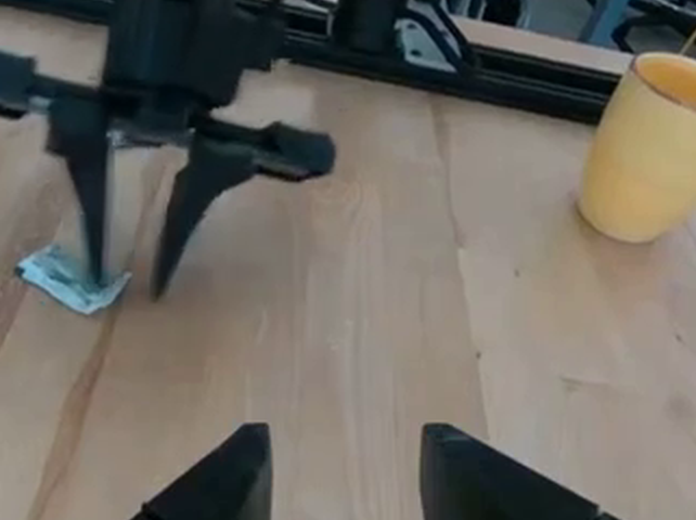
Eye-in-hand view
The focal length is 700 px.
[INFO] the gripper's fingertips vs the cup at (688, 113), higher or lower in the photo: lower
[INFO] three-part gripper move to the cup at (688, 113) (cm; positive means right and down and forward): (22.8, -3.3, 32.8)
